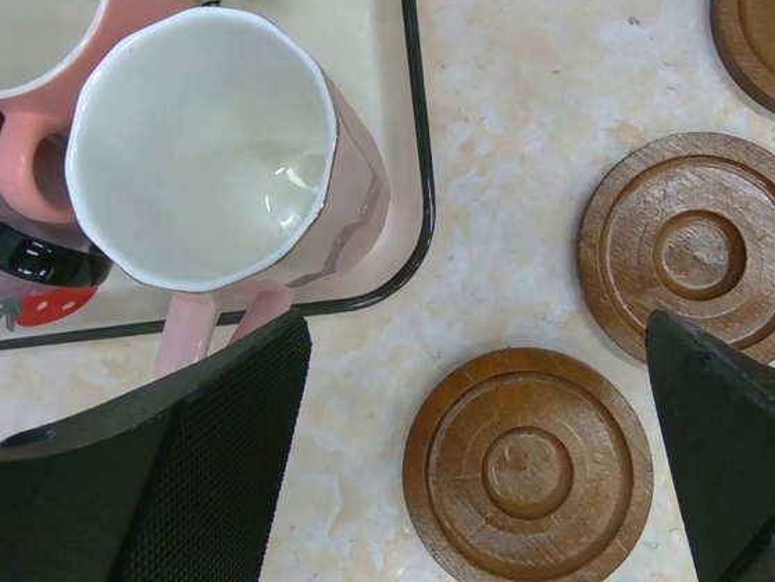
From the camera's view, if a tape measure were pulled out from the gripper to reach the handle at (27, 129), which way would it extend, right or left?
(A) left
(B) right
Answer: (A)
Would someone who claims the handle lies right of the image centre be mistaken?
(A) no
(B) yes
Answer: (B)
